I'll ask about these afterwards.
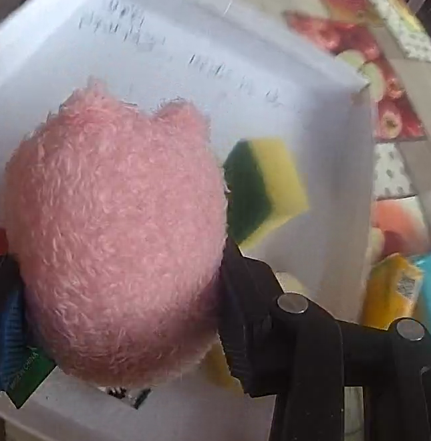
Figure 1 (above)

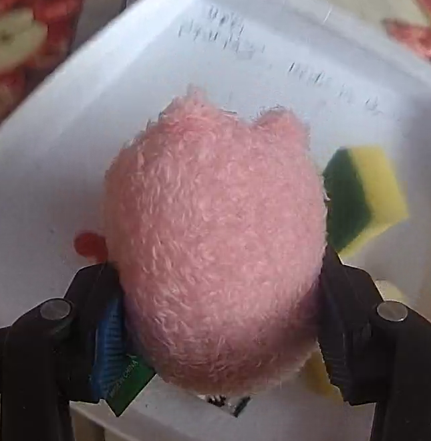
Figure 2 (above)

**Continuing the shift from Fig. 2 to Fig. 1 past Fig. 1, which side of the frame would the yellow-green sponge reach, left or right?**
Left

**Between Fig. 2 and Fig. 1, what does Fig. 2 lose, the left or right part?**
Right

